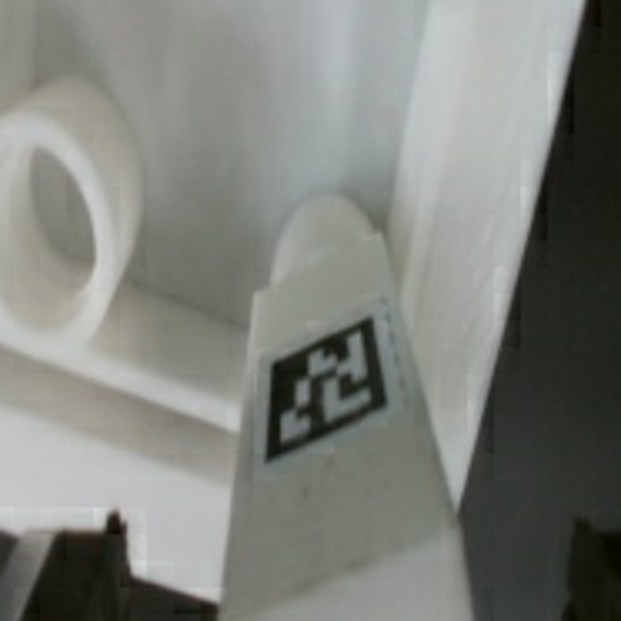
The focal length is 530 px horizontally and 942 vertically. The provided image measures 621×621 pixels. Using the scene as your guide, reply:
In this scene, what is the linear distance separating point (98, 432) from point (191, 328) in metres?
0.028

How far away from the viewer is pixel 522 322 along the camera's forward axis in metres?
0.156

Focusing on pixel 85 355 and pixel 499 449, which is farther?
pixel 499 449

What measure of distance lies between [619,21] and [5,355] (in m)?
0.166

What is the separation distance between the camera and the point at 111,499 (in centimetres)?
13.1

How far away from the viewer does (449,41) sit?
115 millimetres

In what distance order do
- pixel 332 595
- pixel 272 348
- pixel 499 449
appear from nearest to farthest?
pixel 332 595
pixel 272 348
pixel 499 449

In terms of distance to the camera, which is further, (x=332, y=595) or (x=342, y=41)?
(x=342, y=41)

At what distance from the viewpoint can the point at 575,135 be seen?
0.144 meters

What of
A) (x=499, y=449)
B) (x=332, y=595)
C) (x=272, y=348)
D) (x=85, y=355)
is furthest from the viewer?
(x=499, y=449)

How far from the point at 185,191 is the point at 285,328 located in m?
0.050

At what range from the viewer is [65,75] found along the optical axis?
135mm

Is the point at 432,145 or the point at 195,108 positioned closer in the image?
the point at 432,145

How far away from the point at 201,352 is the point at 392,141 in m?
0.060

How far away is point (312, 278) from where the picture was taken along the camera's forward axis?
115 millimetres

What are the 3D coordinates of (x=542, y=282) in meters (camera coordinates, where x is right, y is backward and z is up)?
(0.067, -0.153, 0.005)

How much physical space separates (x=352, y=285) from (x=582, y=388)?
9.4 centimetres

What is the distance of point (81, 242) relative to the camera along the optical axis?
0.143 m

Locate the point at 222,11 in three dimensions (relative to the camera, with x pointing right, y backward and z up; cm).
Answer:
(-2.2, -13.2, 4.2)

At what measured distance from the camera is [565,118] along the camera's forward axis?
143 mm

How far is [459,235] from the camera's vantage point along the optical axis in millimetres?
119

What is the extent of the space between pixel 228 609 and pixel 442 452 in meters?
0.077

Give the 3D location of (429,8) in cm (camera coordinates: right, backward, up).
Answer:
(3.0, -13.3, 4.3)
